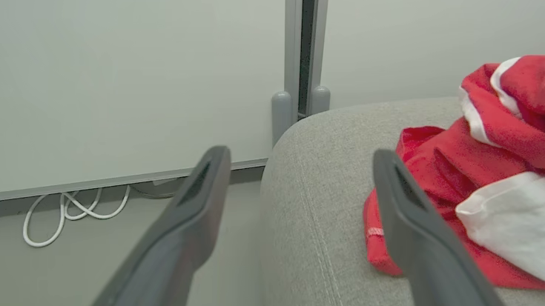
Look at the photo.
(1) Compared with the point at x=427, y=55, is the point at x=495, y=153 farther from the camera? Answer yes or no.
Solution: No.
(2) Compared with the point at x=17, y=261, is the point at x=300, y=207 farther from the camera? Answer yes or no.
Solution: No.
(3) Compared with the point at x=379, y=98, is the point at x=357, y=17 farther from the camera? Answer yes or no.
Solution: No.
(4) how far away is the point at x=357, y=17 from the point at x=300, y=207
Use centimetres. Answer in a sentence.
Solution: The distance of the point at x=300, y=207 from the point at x=357, y=17 is about 44.3 cm.
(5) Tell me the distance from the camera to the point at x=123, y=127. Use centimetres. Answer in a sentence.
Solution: Along the camera's viewing axis, the point at x=123, y=127 is 68.7 cm out.
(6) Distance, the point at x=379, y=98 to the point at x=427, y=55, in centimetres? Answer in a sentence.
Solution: The vector from the point at x=379, y=98 to the point at x=427, y=55 has a length of 13.1 cm.
